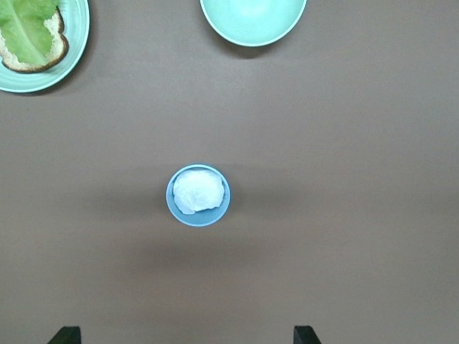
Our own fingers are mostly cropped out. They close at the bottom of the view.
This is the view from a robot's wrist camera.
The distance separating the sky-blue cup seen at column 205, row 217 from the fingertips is 13 in.
